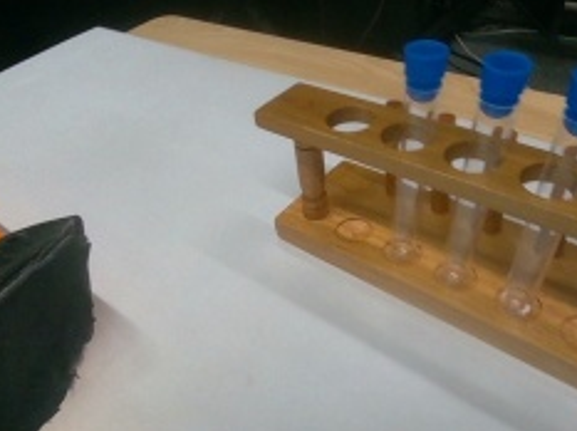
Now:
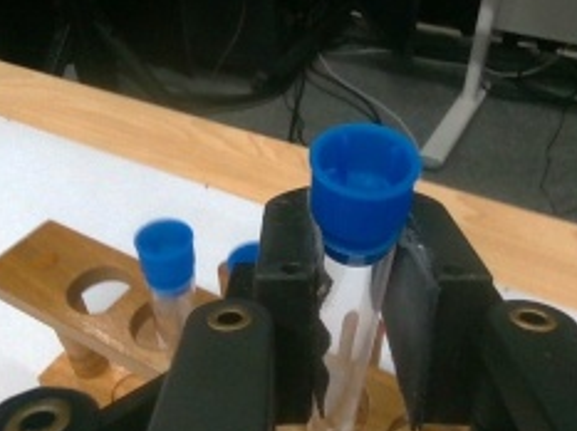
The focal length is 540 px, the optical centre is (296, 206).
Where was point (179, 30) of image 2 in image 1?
[322, 13]
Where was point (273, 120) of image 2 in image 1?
hidden
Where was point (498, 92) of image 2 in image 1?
out of view
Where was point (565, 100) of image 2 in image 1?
out of view
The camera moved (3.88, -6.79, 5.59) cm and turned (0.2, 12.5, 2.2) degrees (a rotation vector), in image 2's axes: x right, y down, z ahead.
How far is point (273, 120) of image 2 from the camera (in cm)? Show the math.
Same point in image 1: hidden, so can't triangulate
Depth by eye ≈ 164.2 cm
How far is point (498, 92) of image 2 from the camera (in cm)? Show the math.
Same point in image 1: out of view, so can't triangulate
Depth by eye ≈ 172.4 cm
